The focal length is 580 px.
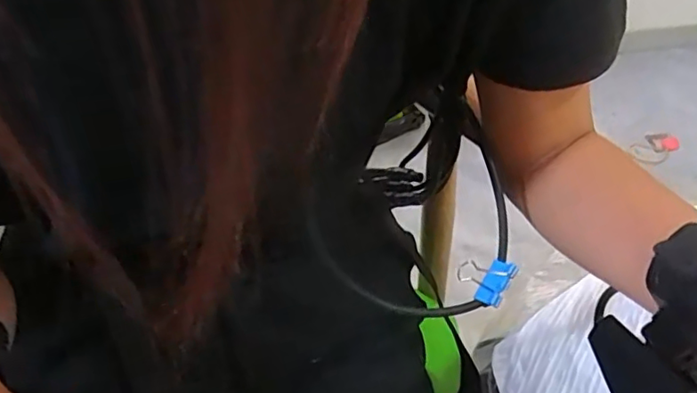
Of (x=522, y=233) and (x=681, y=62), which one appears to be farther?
(x=681, y=62)

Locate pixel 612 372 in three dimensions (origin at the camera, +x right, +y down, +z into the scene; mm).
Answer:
(113, 75, 239)

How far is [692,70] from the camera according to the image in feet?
5.422

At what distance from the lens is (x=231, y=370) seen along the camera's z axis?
13.29 inches

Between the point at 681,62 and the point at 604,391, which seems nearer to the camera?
the point at 604,391

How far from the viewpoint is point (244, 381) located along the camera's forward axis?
1.110 feet

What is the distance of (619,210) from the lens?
0.267 metres

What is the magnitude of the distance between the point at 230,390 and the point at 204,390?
15 mm

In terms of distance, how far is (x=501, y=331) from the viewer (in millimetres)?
524

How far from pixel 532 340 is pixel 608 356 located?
0.571 feet

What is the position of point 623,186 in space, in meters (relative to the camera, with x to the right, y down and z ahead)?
(0.135, -0.005, 0.276)

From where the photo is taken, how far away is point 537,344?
1.344 ft

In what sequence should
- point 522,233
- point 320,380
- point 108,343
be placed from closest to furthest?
1. point 108,343
2. point 320,380
3. point 522,233

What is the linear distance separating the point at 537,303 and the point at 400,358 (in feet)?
0.568

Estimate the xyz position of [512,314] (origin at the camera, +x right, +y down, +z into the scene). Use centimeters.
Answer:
(15.0, 10.7, 51.8)

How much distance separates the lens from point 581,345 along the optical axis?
0.378 meters

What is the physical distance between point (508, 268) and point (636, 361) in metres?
0.087

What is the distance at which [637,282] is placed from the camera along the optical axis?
25.7 centimetres

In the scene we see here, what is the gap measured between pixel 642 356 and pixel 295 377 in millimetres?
199

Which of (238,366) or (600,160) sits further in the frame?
(238,366)

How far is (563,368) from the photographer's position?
1.257 feet

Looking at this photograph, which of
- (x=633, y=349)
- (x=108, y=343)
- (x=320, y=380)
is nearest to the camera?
(x=633, y=349)

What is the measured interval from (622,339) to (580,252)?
0.060 m
